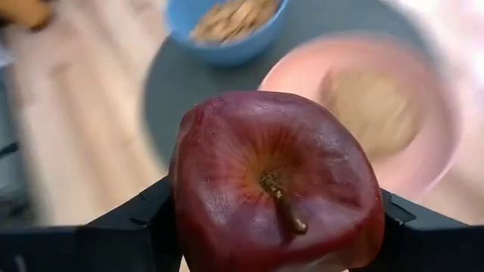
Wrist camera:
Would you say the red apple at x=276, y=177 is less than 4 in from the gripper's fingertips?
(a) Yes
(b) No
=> (a)
